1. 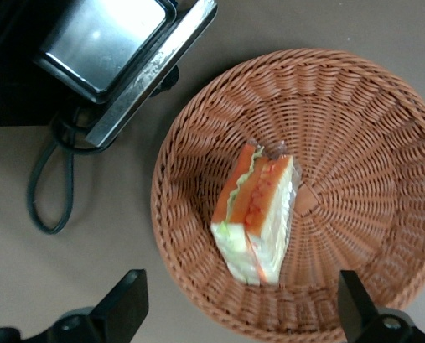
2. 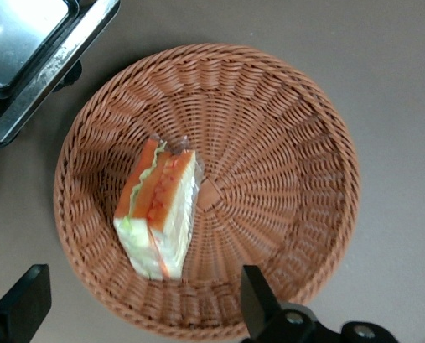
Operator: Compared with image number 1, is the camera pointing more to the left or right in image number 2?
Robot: right
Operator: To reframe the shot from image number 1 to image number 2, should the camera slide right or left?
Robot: right
